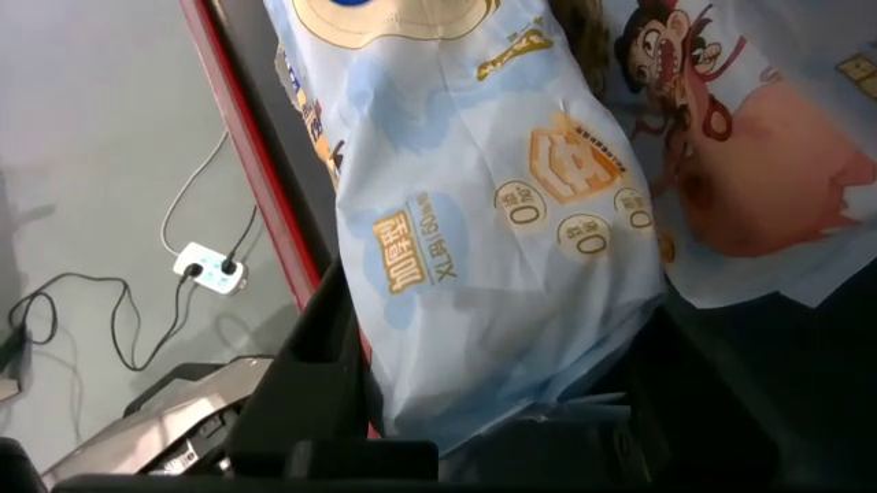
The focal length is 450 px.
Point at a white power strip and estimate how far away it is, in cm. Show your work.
Position in the image: (224, 282)
Edges: (204, 285), (219, 254)
Span in pixels = √((219 - 204)² + (285 - 254)²) = 34 px
Physical span ≈ 8.9 cm
Distance from the camera = focal length × physical span / span in pixels = 450 × 8.9 / 34 = 117.8 cm
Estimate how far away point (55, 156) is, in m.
1.363
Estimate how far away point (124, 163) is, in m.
1.320
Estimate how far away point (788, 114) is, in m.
0.104
